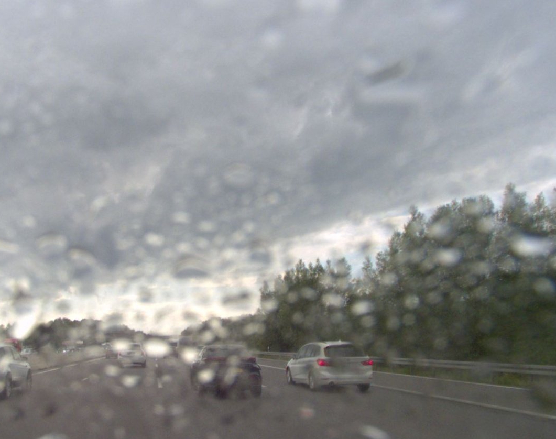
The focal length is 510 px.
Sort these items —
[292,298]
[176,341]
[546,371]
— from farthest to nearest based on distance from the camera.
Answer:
1. [176,341]
2. [292,298]
3. [546,371]

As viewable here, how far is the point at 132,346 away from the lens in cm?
3163

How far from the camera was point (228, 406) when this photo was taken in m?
12.4

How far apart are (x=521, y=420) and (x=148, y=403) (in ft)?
26.2

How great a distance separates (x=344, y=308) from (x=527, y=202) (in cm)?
2666

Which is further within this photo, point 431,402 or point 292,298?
point 292,298

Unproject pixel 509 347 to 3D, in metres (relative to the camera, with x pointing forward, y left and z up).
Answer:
(25.98, -9.92, -5.90)

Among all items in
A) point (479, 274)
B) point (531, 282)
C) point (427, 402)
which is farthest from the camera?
point (479, 274)

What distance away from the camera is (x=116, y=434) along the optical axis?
788cm

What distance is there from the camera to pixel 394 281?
3553 centimetres

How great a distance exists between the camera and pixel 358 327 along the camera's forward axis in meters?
45.5

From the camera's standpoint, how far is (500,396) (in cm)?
1562

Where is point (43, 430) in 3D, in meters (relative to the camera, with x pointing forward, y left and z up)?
(7.96, 4.11, -3.64)

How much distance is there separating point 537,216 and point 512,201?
138 cm

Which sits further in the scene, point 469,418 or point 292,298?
point 292,298

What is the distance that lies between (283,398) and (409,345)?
20.7 m

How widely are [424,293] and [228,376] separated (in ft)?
63.1

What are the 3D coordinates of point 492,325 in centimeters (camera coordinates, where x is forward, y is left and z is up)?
(2621, -928, -496)

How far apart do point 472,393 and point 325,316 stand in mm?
41232

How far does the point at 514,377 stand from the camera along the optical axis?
2083 cm

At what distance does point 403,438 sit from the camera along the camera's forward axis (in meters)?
8.55

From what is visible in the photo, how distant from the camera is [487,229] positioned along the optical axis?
29741 mm

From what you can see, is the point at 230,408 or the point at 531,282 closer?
the point at 230,408
